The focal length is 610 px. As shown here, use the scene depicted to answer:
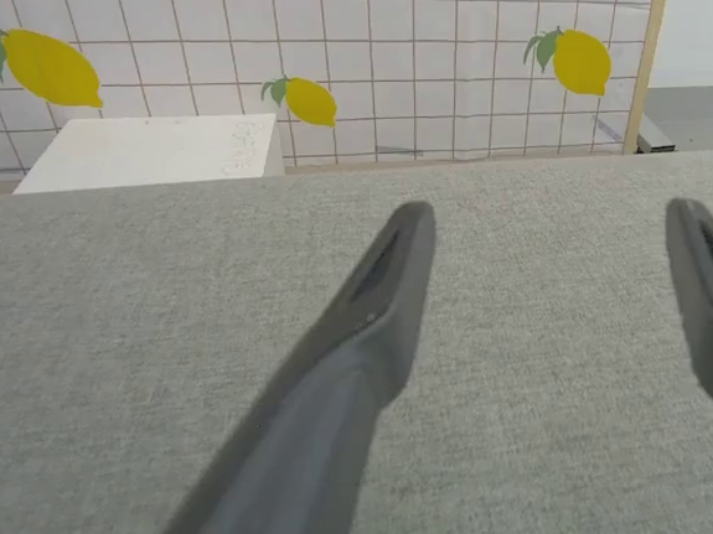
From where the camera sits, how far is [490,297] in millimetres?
188

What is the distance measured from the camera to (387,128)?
77.7cm

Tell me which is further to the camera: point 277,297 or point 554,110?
point 554,110

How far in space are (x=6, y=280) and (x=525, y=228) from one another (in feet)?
0.545

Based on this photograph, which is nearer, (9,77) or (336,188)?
(336,188)

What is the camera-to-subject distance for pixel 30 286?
0.218 m

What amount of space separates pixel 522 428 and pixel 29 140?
0.773m

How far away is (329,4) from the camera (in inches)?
26.53

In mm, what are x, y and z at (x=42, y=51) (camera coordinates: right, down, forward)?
(-326, -230, 712)

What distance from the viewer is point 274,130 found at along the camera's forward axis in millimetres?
748

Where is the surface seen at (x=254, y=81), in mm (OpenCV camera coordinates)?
(-117, -216, 734)

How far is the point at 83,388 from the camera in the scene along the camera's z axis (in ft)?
0.591

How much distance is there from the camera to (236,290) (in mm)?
203

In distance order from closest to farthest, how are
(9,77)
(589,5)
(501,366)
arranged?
1. (501,366)
2. (589,5)
3. (9,77)

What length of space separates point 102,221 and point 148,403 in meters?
0.098

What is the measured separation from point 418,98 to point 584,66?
218 mm

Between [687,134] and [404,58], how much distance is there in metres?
0.548

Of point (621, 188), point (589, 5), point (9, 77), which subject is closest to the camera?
point (621, 188)

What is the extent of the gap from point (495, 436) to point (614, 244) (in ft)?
0.293

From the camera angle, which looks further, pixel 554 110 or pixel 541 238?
pixel 554 110

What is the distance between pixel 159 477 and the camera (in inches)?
6.13

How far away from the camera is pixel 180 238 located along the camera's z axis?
0.231 metres

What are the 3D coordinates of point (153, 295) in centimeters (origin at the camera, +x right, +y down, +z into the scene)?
(-5.9, 0.7, 20.6)
